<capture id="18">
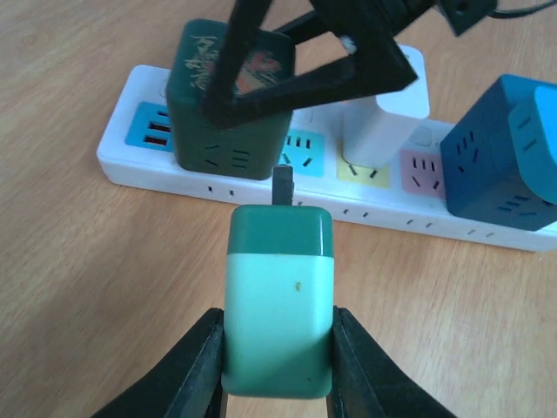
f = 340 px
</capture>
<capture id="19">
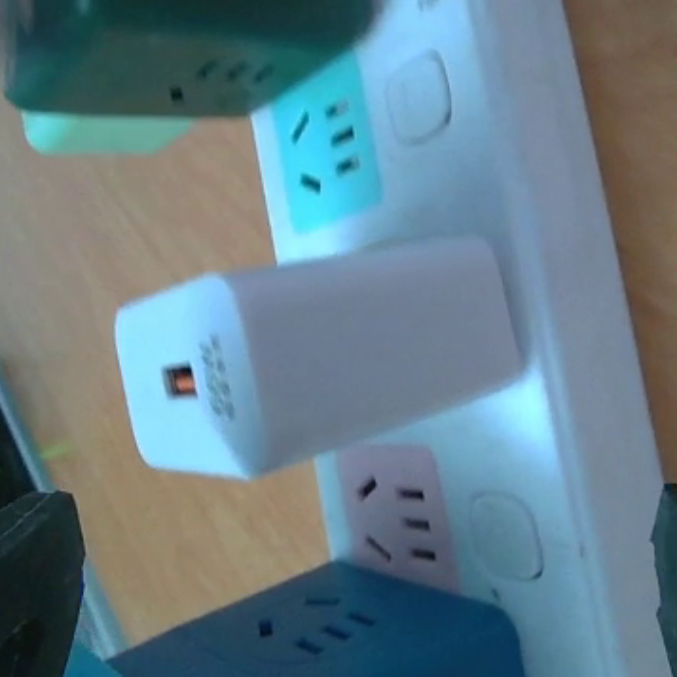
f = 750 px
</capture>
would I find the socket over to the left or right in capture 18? left
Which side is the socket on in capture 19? right
